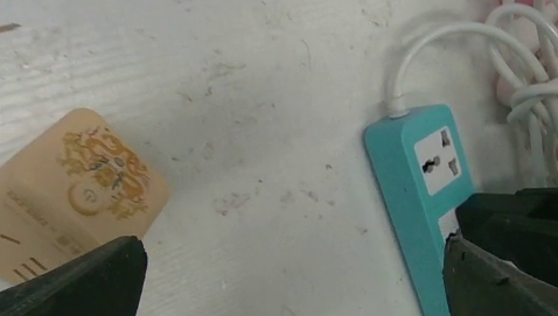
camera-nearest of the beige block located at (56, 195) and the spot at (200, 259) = The beige block located at (56, 195)
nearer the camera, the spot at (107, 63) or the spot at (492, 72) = The spot at (107, 63)
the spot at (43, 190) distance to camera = 18.7 cm
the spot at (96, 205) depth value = 19.7 cm
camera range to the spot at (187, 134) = 28.1 cm
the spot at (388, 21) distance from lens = 32.8 cm
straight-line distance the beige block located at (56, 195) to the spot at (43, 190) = 0.5 cm
